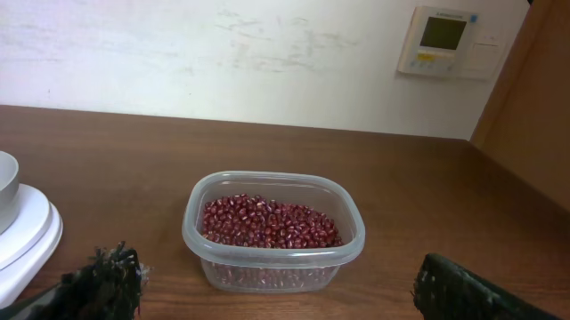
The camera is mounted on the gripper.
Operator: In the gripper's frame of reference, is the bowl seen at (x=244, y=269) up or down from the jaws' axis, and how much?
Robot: Down 11.2 cm
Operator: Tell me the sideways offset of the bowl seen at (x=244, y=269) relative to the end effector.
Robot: Left 3.2 cm
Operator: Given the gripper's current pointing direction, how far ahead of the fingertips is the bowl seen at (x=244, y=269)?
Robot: 10.8 cm
